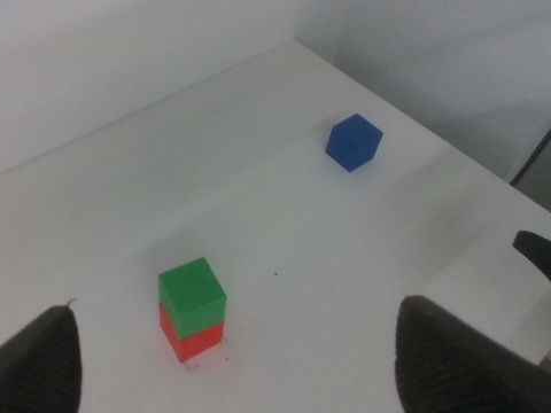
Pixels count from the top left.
**Question:** fingers to the green cube how far
Tell me briefly.
**Answer:** Approximately 37.3 cm.

